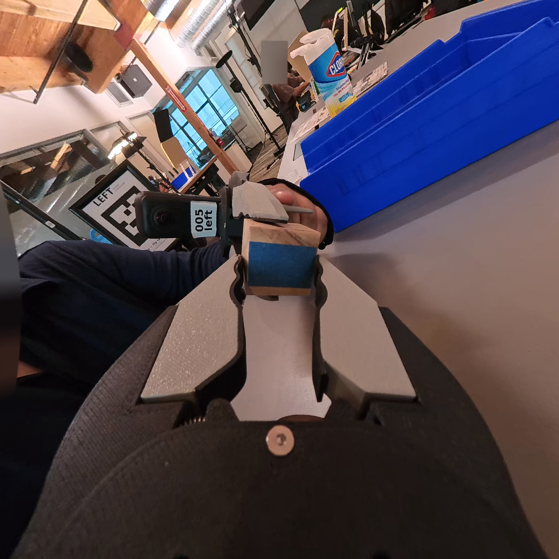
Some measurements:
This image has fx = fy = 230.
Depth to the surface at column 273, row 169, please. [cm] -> 452.5cm from the camera.
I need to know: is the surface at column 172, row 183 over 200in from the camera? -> no
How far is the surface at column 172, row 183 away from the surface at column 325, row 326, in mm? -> Roughly 2938mm in a straight line.
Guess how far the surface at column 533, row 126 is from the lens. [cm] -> Its depth is about 25.5cm.
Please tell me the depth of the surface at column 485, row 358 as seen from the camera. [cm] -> The depth is 15.6cm.
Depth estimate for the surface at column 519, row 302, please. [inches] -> The surface at column 519, row 302 sits about 6.5in away.
